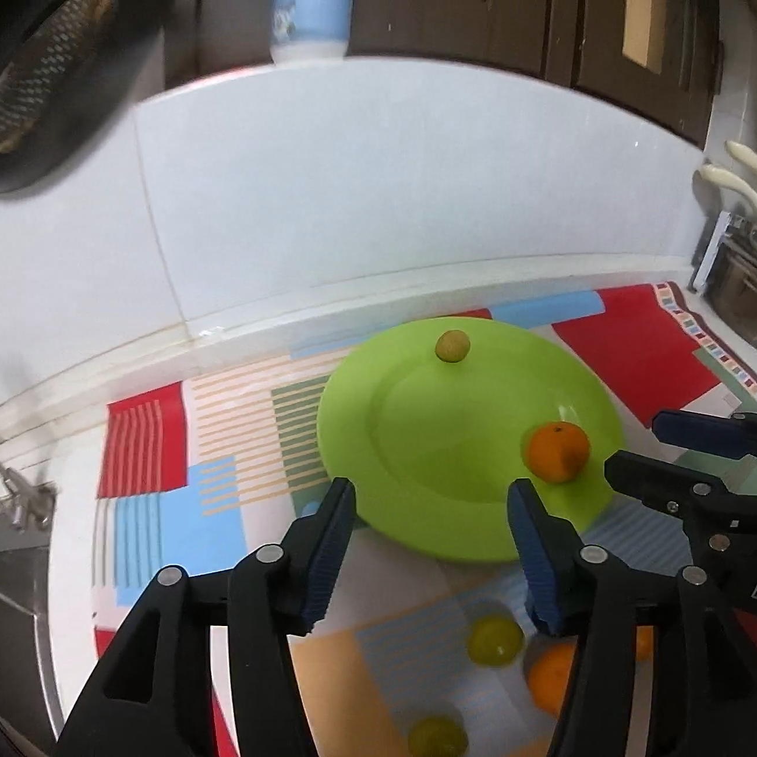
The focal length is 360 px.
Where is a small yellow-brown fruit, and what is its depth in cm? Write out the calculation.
Pixel: (452, 347)
Endpoints: (435, 346), (470, 346)
Span in the image = 470 - 435 = 35 px
Real span ~ 2.9 cm
Depth = focal length * real span / span in the image = 360 * 2.9 / 35 = 29.8 cm
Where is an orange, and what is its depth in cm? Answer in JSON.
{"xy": [556, 452], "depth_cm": 20.4}
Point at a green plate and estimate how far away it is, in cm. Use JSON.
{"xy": [436, 443], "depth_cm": 24.1}
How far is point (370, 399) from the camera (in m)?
0.255
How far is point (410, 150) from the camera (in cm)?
22.4
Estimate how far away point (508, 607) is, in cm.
16.9
